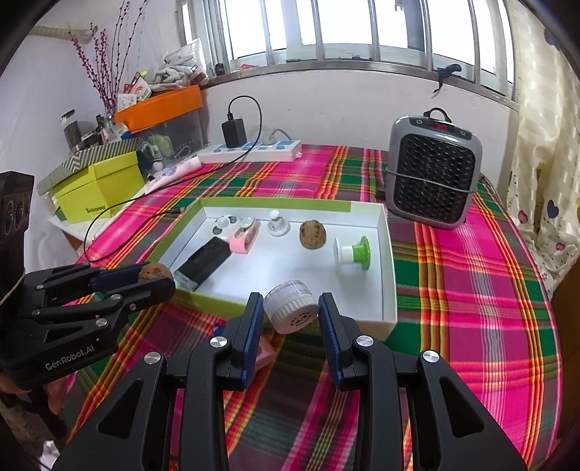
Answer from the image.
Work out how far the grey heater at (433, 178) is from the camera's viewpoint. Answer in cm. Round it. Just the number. 21
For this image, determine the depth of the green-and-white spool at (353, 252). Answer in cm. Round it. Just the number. 20
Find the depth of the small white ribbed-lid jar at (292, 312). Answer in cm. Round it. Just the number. 10
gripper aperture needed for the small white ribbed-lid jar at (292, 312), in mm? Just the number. 25
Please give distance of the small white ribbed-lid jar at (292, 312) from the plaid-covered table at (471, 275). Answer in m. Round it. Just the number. 0.22
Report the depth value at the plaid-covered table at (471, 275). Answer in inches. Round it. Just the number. 7
